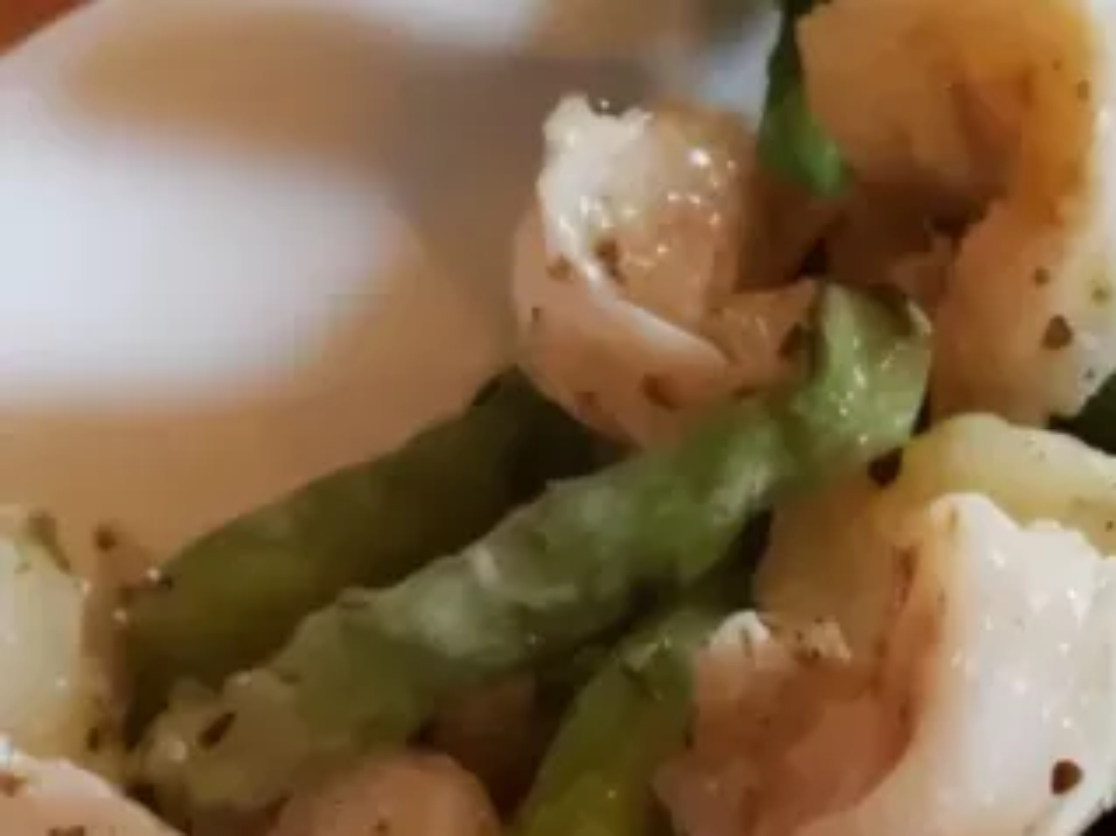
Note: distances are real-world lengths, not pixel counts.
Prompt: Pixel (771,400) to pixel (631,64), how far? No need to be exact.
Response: 5 cm

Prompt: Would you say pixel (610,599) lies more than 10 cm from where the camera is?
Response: yep

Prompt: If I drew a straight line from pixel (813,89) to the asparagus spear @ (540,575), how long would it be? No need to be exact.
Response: 4 cm

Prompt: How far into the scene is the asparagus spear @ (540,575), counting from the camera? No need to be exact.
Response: 24 cm

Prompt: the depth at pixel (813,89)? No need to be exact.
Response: 26 cm

